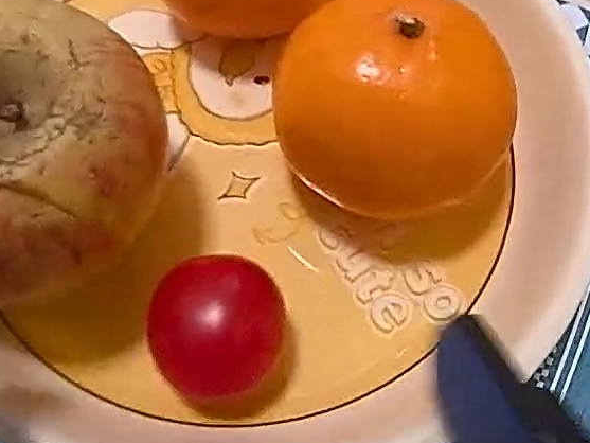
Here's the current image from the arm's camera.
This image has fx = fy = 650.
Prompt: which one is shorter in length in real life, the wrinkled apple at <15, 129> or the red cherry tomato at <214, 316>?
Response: The red cherry tomato.

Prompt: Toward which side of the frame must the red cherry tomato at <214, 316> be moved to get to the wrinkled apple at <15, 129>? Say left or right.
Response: Left.

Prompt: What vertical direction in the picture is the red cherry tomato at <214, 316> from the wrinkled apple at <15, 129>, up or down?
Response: Down.

